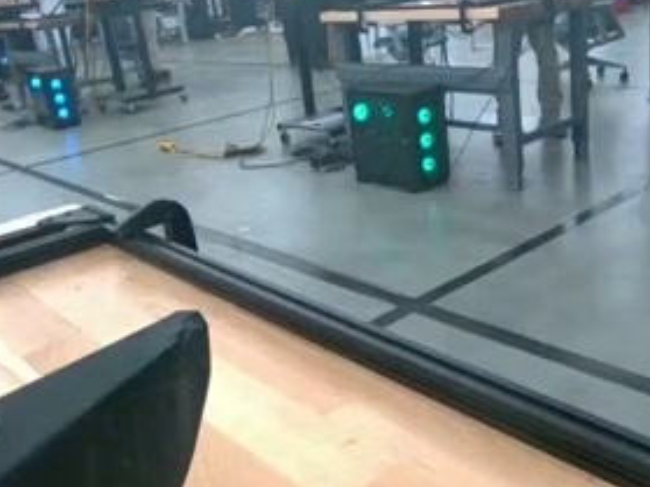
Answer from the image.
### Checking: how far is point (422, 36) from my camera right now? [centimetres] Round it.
349 cm

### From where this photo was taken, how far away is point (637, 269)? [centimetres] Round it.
239 cm

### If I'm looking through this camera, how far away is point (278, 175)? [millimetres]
4013 mm

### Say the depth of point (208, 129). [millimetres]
4824 mm

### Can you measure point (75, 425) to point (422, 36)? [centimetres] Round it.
359 cm

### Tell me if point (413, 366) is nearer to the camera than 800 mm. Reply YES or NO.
YES

